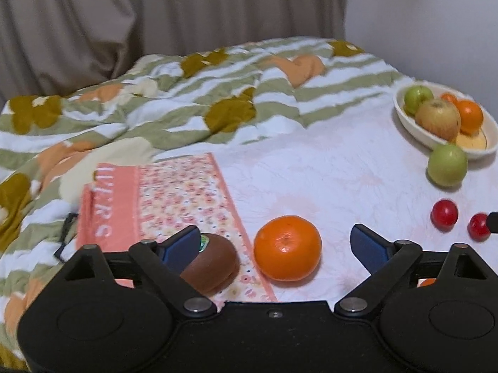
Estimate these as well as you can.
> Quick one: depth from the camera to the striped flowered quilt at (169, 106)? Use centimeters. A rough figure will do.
76 cm
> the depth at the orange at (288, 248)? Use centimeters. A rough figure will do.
20 cm
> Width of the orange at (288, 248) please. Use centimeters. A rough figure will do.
6 cm
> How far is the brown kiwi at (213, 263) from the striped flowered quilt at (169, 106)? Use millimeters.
675 mm
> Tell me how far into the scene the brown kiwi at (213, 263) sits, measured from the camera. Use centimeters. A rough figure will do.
20 cm
